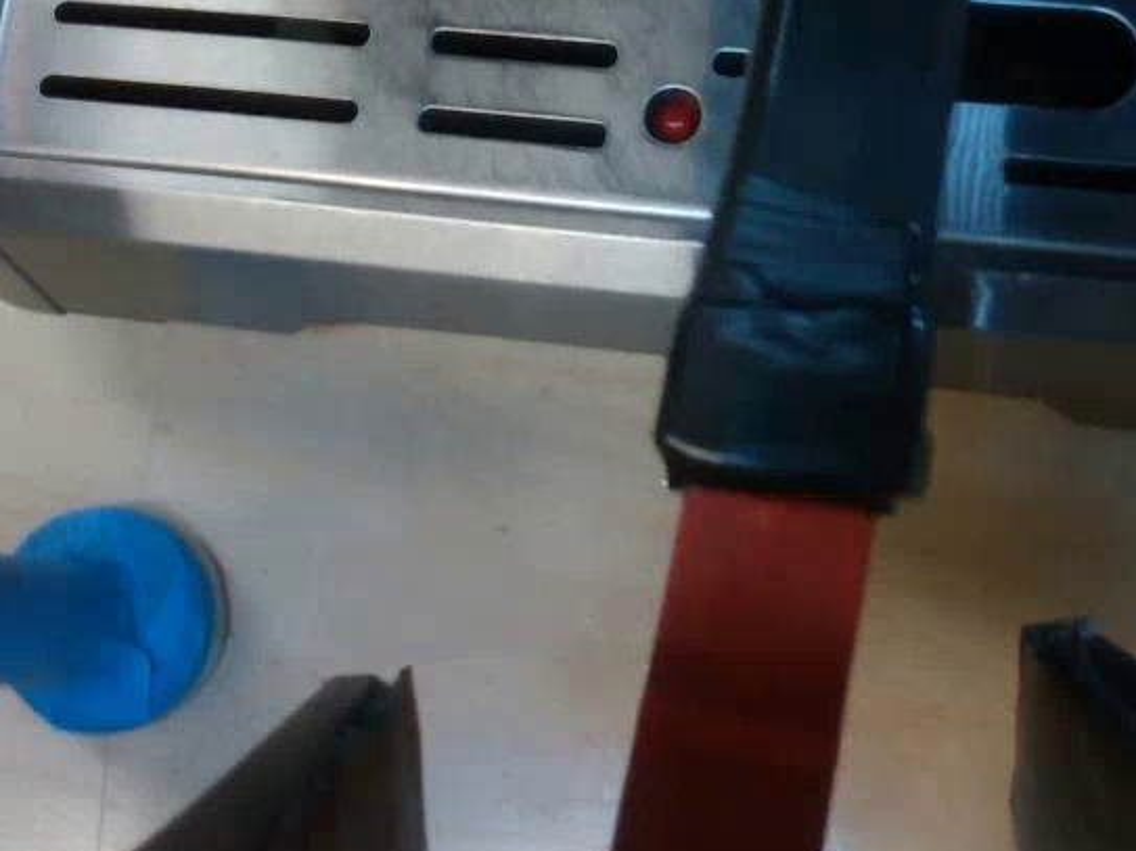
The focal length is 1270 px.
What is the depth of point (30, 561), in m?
0.260
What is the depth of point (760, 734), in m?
0.115
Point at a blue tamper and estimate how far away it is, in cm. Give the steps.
Position in the image: (95, 619)
Endpoints: (114, 507), (114, 732)
Apparent size = 732 - 507 = 225 px
Real size ≈ 4.9 cm
Distance from the camera = focal length × real size / apparent size = 1270 × 4.9 / 225 = 27.7 cm
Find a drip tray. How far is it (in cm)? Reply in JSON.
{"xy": [312, 203], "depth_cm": 24.6}
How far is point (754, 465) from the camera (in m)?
0.119
